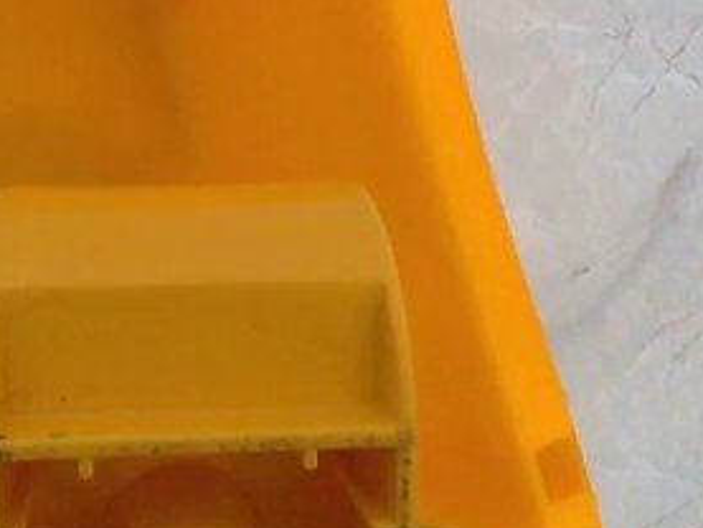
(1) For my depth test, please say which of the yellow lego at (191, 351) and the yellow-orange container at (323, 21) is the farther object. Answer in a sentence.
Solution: Between the yellow lego at (191, 351) and the yellow-orange container at (323, 21), the more distant from the lens is the yellow-orange container.
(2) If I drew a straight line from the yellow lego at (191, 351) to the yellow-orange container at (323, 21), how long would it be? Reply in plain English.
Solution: Straight-line distance, the yellow lego at (191, 351) to the yellow-orange container at (323, 21): 0.084 m.
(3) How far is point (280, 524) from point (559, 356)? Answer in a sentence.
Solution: The actual distance between point (280, 524) and point (559, 356) is close to 0.153 m.
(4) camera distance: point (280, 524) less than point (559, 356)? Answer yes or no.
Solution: yes
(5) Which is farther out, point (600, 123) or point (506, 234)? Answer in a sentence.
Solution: In this photo, of point (600, 123) and point (506, 234), the more distant one is point (600, 123).
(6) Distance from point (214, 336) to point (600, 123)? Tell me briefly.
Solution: Straight-line distance, point (600, 123) to point (214, 336): 0.185 m.
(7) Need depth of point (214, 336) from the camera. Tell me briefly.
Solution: Looking through the camera, point (214, 336) is about 0.073 m away.
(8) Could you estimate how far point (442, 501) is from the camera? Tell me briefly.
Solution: Point (442, 501) lies at roughly 0.144 m from the camera.
